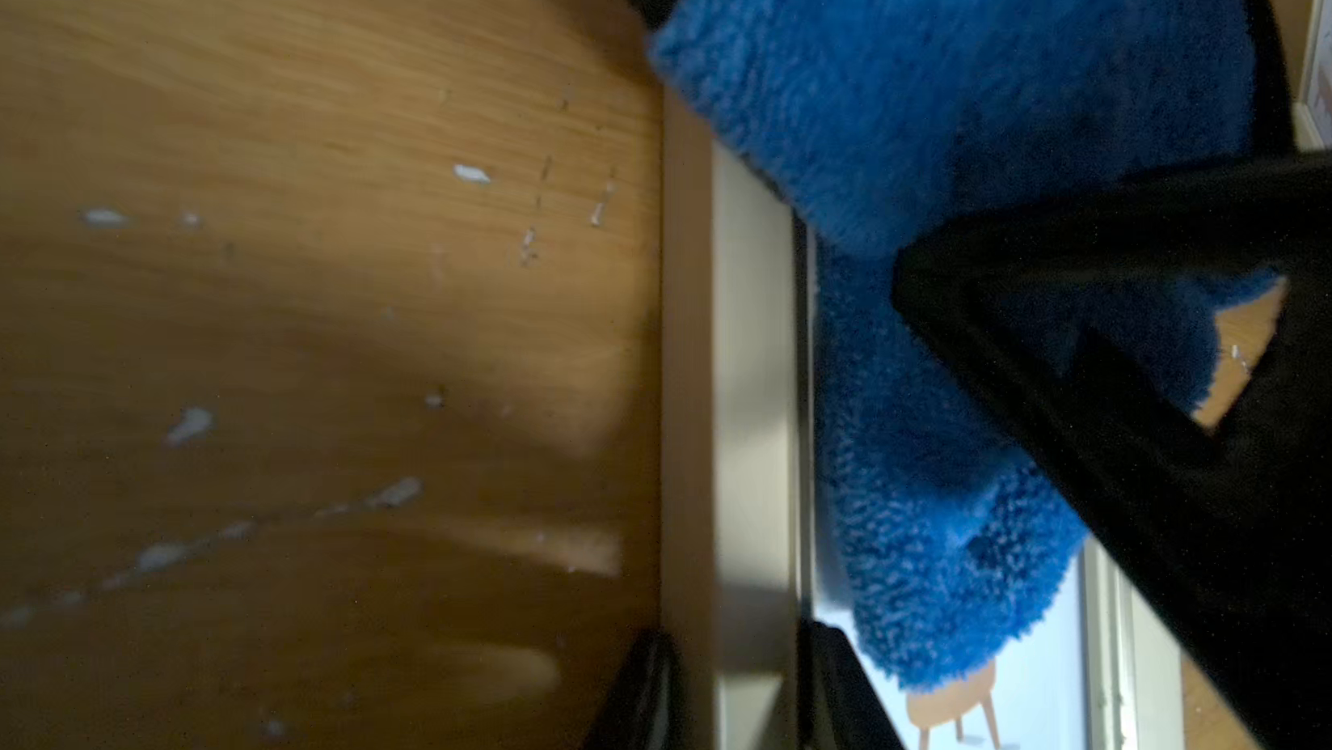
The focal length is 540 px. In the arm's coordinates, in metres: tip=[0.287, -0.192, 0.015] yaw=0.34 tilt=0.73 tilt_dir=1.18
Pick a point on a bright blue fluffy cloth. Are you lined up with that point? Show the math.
Bright blue fluffy cloth: pixel (942, 64)
Going straight down, the gripper lands at: (720, 645)
Offset right in the picture ≈ 0.018 m
Offset up in the picture ≈ 0.087 m
Picture right, in the arm's axes = (cos(yaw), sin(yaw)) = (cos(0.34), sin(0.34)) = (0.943, 0.333)
Picture up, in the arm's axes = (-sin(yaw), cos(yaw)) = (-0.333, 0.943)
Move = offset right * picture right + offset up * picture up = 0.018 * (0.943, 0.333) + 0.087 * (-0.333, 0.943) = (-0.012, 0.088) m
Target = tip + move = (0.287, -0.192) + (-0.012, 0.088) = (0.275, -0.104) m
Distance to move = sqrt((-0.012)^2 + 0.088^2) = 0.089 m
Lined up (within 0.02 m)? 0.089 >= 0.02, so no
